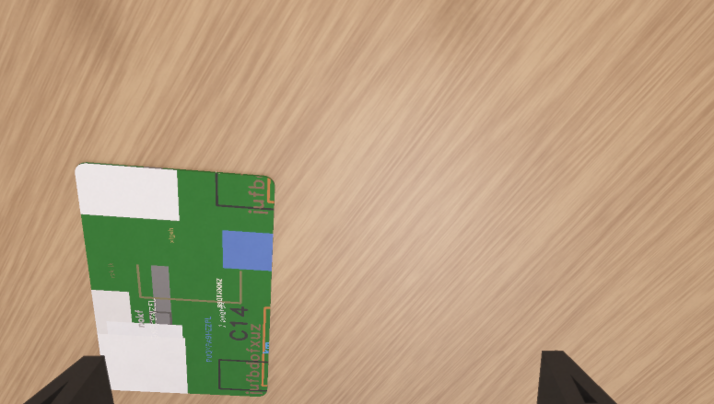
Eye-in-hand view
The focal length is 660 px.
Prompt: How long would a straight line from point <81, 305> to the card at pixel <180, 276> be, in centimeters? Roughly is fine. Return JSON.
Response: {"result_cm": 3}

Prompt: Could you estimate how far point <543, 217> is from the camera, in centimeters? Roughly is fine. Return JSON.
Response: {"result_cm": 19}

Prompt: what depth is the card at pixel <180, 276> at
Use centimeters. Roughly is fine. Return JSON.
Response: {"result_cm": 20}

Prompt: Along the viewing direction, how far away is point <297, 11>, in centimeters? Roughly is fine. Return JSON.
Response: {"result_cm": 16}

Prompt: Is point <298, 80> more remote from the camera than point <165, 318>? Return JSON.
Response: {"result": false}

